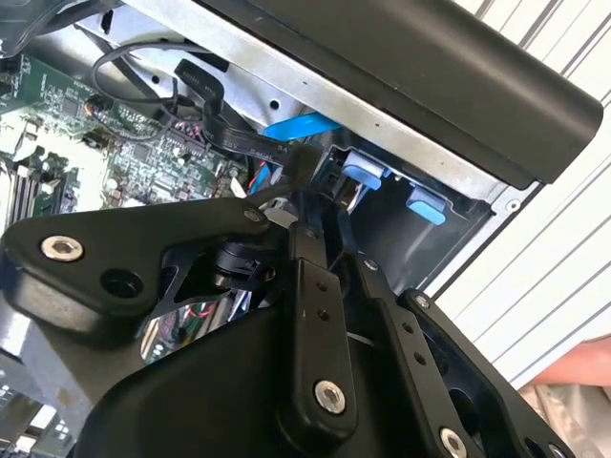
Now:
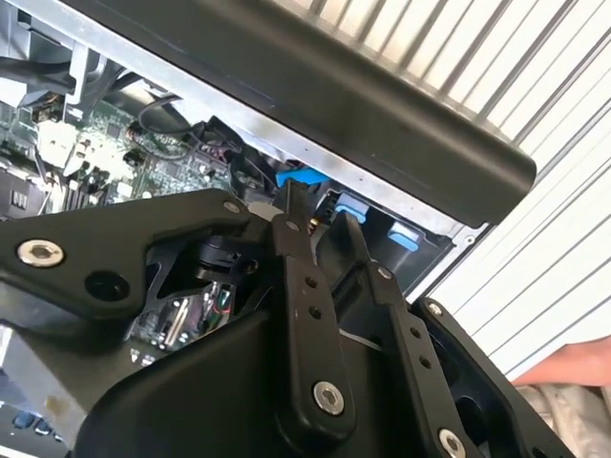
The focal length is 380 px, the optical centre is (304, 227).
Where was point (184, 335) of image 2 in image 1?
[159, 346]
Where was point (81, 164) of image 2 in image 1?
[34, 149]
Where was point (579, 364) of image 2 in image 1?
[585, 366]
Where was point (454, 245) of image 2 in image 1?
[494, 213]
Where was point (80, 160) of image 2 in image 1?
[32, 144]
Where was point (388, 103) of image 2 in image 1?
[415, 15]
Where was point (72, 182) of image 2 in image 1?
[21, 168]
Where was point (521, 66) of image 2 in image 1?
[539, 25]
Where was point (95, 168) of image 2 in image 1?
[51, 153]
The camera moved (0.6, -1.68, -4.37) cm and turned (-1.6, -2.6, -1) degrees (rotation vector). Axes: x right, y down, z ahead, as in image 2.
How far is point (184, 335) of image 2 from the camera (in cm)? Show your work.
In image 1: (159, 346)
Lens distortion: small
Corrected for the turn = (159, 346) rotated by (1.6, 2.6, 1) degrees = (178, 330)
Shift in x = 178 − 184 = -6 px, too small to triangulate
Depth by eye ≈ 45.1 cm
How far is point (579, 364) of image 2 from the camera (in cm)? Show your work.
In image 1: (585, 366)
Lens distortion: small
Corrected for the turn = (585, 366) rotated by (1.6, 2.6, 1) degrees = (607, 364)
Shift in x = 607 − 579 = 28 px
Pixels from centre = 607 − 304 = 303 px
Depth = (focal length × move right − pixels from centre × move ahead) ÷ shift = (380 × 0.6 − 303 × (-4.37)) ÷ 28 = (228 − (-1324.11)) ÷ 28 = 1552.11 ÷ 28 = 55.4 cm
